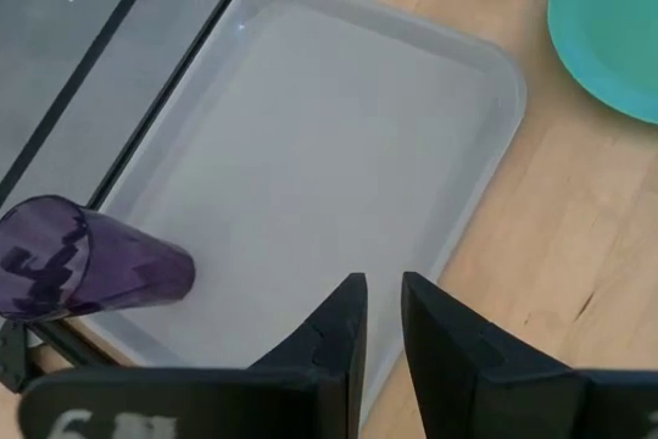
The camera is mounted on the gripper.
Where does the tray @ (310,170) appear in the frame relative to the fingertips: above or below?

above

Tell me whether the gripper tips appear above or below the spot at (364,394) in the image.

above

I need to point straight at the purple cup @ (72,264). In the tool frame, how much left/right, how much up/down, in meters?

left 0.229 m; down 0.083 m

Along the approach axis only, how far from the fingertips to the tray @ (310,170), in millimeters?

~327 mm

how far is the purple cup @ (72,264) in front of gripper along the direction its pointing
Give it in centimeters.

~18.8 cm

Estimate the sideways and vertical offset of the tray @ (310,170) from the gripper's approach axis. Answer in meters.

left 0.046 m; down 0.037 m

